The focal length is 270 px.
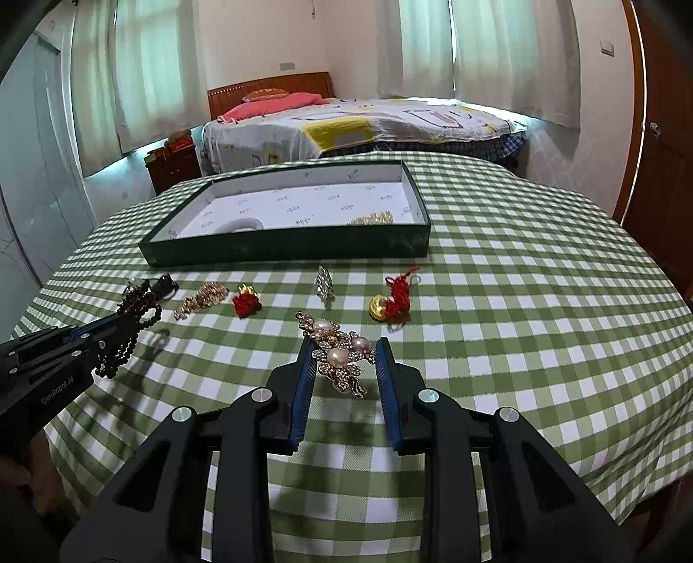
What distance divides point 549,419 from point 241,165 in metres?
1.372

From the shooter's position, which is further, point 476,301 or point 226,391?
point 476,301

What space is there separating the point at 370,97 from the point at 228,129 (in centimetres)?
150.6

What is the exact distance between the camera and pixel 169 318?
0.200 metres

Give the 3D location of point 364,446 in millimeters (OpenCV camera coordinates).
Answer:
(9, 86, 118)

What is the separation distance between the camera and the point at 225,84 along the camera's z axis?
6.107 feet

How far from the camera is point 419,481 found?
0.323 feet

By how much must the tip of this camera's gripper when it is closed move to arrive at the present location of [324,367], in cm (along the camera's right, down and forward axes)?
(-1.1, 0.4, -1.0)

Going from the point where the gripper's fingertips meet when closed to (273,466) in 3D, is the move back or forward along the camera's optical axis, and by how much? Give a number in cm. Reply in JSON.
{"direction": "back", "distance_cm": 2.0}

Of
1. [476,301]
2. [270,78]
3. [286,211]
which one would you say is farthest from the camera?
[270,78]

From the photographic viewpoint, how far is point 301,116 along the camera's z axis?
871mm

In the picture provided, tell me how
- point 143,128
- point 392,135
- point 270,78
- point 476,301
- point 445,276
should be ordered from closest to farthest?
point 476,301
point 445,276
point 392,135
point 143,128
point 270,78

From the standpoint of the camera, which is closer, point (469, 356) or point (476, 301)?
point (469, 356)

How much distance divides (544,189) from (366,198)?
0.360 metres

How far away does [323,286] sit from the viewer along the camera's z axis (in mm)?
211

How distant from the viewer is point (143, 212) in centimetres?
45.9

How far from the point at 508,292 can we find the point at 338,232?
155 millimetres

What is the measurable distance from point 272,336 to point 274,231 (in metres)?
0.096

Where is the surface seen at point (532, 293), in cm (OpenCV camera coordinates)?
(16.0, 1.2, 19.0)

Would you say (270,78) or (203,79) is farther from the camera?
(270,78)

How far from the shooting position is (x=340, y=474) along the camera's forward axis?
0.106 meters

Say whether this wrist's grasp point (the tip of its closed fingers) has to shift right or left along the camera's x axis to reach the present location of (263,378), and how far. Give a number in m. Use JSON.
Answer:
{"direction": "left", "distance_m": 0.053}

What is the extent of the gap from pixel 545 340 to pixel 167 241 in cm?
35.9

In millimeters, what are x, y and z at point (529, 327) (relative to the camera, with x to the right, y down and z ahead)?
(137, 36, 164)

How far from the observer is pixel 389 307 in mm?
181

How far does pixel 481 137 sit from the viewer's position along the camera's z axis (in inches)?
39.31

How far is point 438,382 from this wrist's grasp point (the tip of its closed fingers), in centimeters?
6.1
